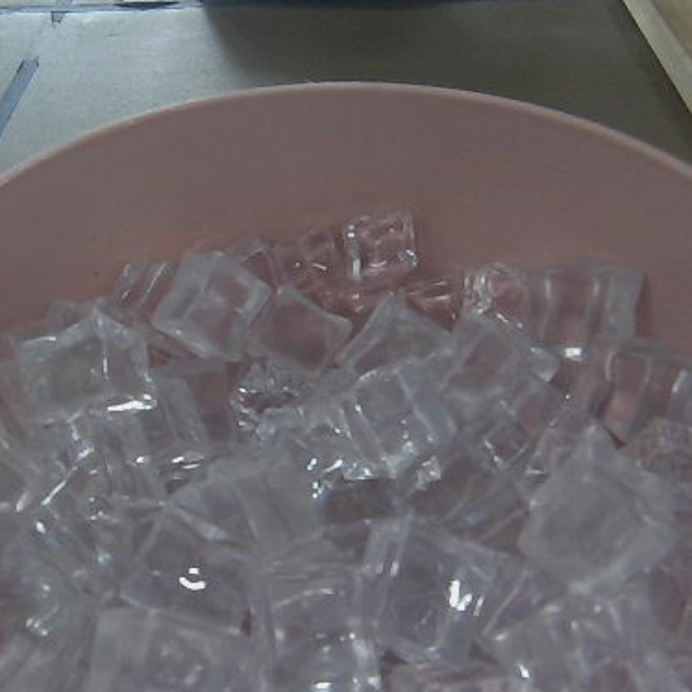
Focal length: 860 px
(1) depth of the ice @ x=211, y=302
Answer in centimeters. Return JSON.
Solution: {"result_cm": 24.2}
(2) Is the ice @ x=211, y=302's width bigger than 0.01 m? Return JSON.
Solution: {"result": true}
